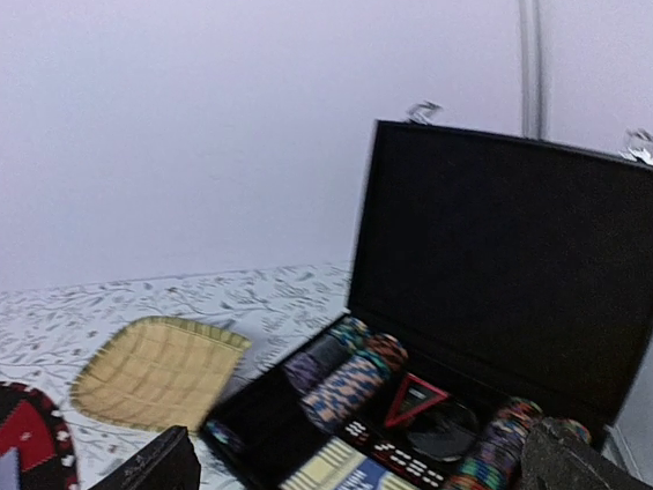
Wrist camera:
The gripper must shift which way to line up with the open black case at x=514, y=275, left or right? right
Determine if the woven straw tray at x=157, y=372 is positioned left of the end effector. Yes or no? yes
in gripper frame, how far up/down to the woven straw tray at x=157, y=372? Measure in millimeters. down by 210 mm
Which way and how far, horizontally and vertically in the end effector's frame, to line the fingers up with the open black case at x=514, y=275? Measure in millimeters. right by 131 mm / down by 64 mm
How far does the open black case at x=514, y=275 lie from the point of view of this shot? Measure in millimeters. roughly 308 mm
